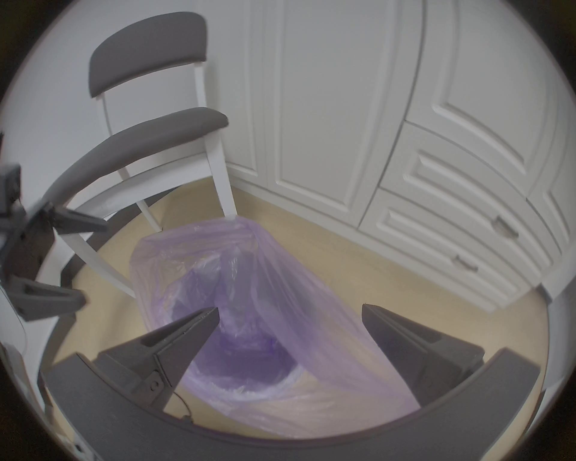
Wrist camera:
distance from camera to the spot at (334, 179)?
46.1 cm.
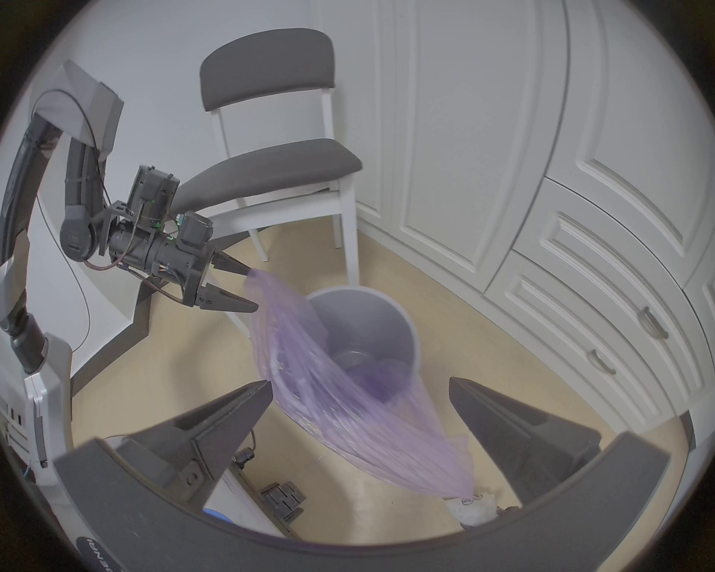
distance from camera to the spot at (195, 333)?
55.7 cm.
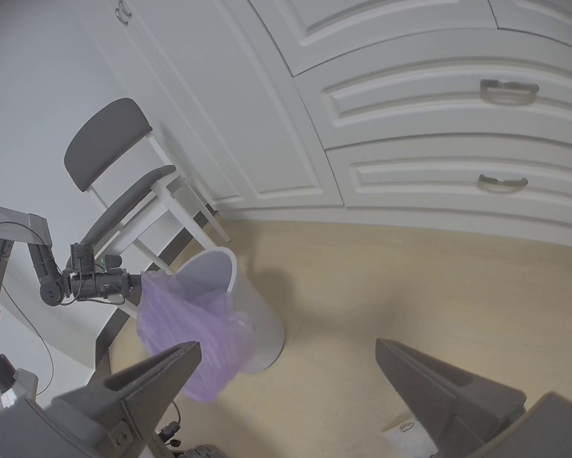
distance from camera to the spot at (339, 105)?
35.5 cm.
